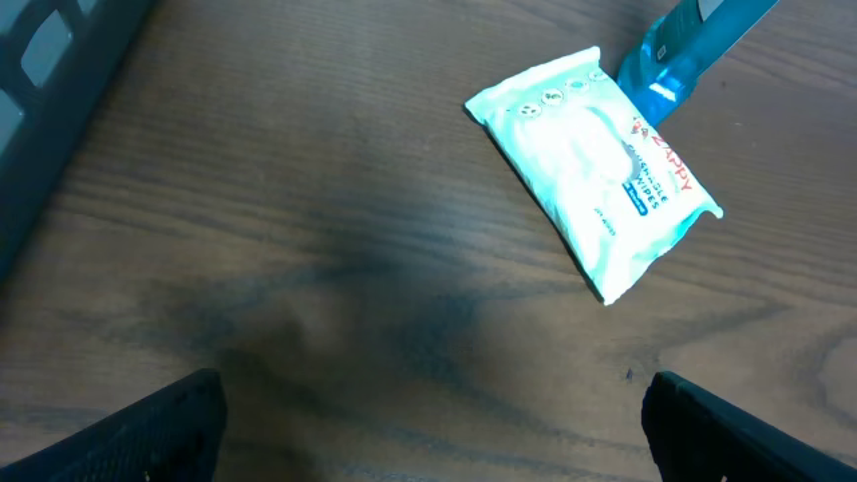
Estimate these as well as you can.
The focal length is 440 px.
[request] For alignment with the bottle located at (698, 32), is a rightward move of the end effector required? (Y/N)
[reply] Y
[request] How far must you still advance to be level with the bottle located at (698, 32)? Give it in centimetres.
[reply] 17.0
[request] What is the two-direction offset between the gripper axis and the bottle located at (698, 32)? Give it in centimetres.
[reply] right by 13.4; up by 7.1
